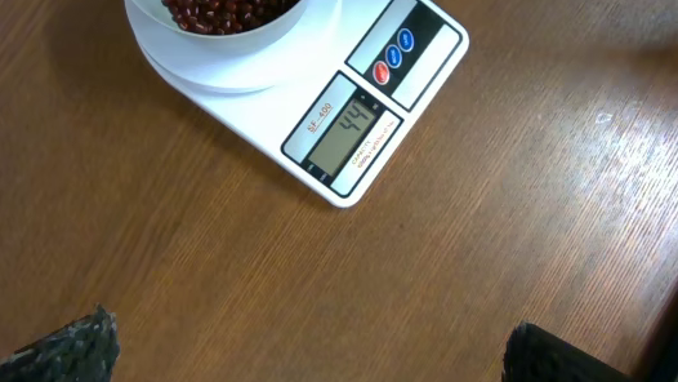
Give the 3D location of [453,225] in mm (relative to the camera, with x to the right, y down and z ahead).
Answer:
(79, 24, 297)

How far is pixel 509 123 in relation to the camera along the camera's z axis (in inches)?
12.09

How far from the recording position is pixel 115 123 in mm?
295

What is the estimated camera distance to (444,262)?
0.962ft

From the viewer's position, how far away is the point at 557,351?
0.272ft

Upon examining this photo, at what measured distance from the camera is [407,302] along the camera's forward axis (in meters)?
0.29

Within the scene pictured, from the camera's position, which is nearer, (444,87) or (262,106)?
(262,106)

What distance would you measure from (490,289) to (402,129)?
4.94 inches

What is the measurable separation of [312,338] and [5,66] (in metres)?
0.30

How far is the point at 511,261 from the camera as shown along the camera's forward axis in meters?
0.30

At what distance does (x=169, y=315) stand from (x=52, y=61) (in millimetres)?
206

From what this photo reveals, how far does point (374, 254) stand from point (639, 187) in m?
0.20

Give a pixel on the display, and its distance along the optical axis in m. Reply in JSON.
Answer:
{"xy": [343, 136], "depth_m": 0.281}

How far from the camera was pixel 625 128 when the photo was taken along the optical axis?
0.31 m

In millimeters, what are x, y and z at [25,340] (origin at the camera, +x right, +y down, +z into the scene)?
(-216, 103, 274)

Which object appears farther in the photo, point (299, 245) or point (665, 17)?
point (665, 17)

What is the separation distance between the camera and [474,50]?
312mm
